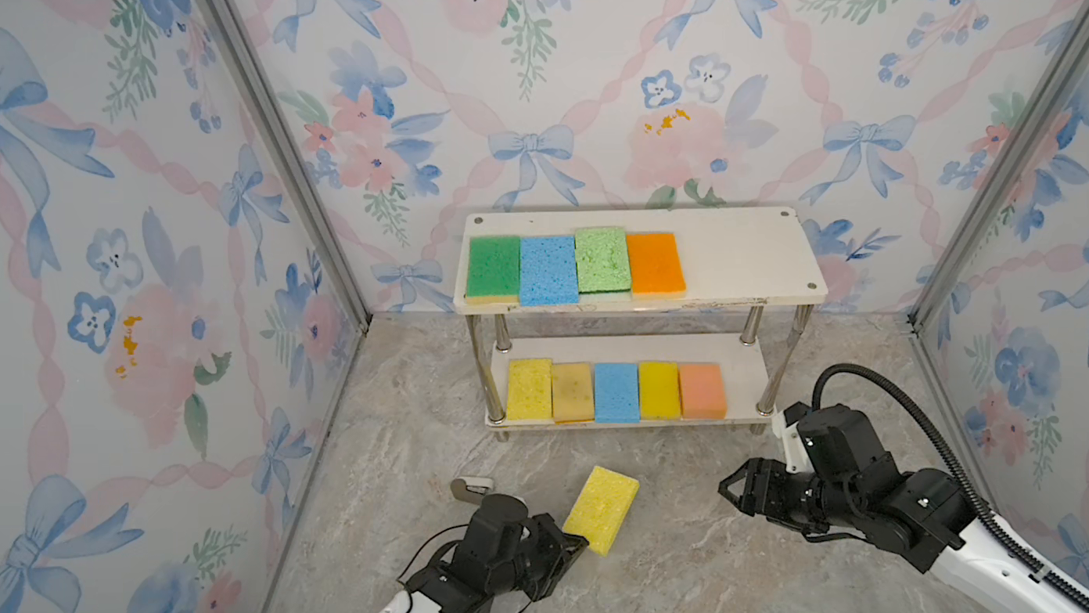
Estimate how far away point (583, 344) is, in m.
1.102
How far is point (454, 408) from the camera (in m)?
1.085
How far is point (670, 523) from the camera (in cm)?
94.5
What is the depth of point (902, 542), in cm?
51.3
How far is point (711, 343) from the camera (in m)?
1.101
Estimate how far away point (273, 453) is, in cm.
95.0
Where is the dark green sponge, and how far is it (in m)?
(493, 271), 0.770 m
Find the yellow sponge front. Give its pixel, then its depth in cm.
(659, 395), 100.1 cm
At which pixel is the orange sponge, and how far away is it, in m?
(656, 271), 0.778 m
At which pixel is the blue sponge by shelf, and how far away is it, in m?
(549, 270), 0.782 m
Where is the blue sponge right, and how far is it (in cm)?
(616, 386), 101.9 cm
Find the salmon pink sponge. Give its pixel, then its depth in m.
(702, 387), 1.012 m
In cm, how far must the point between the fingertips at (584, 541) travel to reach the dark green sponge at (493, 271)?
40.3
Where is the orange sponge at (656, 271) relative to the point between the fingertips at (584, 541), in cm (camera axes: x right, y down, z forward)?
10.0, -37.9, -7.1
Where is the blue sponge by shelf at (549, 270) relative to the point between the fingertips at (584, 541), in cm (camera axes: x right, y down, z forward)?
-4.3, -38.1, -6.7
